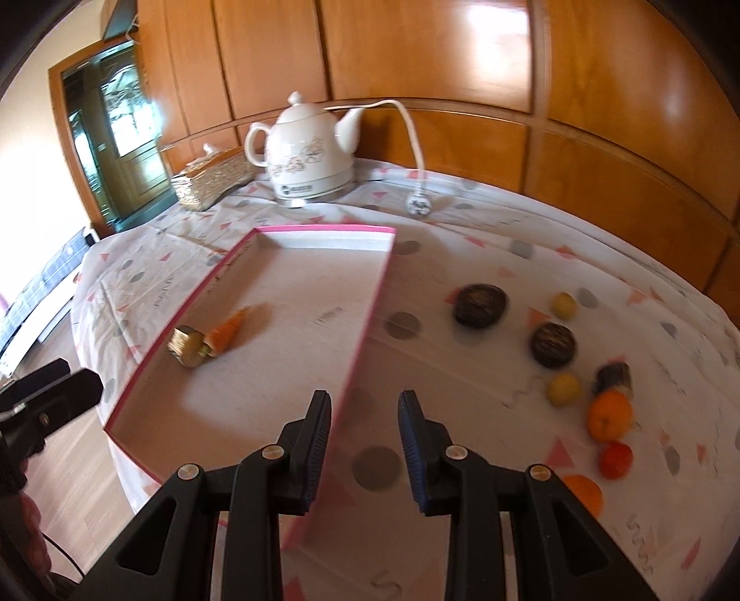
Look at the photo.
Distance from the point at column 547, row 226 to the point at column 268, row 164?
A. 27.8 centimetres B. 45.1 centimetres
B
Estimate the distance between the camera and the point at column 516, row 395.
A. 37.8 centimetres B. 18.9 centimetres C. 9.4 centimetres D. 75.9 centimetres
B
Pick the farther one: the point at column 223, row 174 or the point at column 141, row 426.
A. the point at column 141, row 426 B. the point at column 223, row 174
B
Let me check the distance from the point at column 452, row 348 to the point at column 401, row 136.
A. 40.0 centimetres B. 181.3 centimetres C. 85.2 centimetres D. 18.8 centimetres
A
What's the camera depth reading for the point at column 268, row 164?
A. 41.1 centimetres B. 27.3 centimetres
A
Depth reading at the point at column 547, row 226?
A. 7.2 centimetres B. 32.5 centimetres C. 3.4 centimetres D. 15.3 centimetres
B
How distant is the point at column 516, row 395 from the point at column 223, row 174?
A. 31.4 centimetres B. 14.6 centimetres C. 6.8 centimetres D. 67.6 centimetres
D
